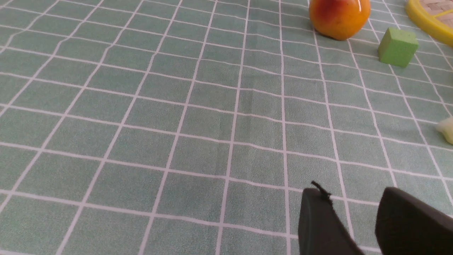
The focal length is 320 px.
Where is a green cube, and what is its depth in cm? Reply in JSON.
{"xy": [398, 46], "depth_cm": 38.9}
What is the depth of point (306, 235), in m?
0.099
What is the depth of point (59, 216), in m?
0.204
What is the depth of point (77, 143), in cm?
24.5
